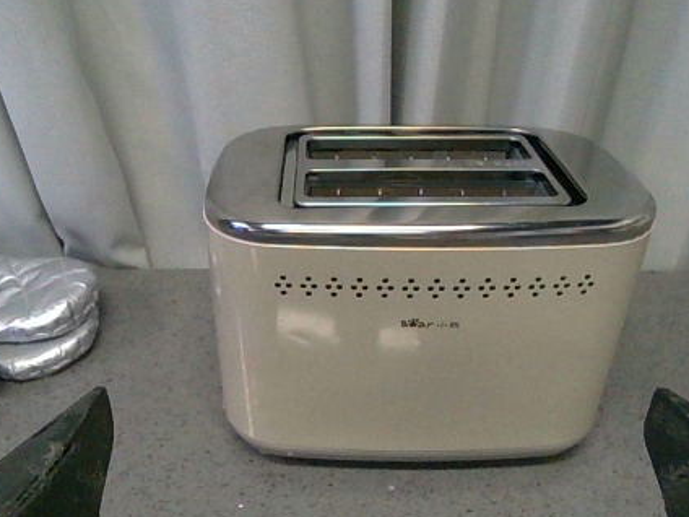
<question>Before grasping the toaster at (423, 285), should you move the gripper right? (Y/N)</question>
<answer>Y</answer>
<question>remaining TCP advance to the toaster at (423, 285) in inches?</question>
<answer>8 inches</answer>
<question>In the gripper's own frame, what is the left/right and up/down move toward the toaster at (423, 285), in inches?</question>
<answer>2 inches to the right / 4 inches down</answer>
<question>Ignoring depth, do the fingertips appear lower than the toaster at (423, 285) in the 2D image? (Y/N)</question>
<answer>Y</answer>
